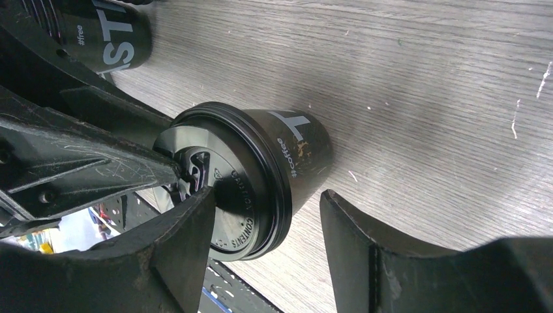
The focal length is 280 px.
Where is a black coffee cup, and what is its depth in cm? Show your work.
Pixel: (252, 152)
Edges: (186, 110), (291, 216)
Apparent size = √((291 − 186)² + (216 − 110)²) = 149 px
True size ≈ 7.4 cm
Distance = focal length × true size ÷ apparent size = 280 × 7.4 ÷ 149 = 13.9 cm
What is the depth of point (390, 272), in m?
0.06
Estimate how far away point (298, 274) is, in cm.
26.7
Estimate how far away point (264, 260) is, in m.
0.29
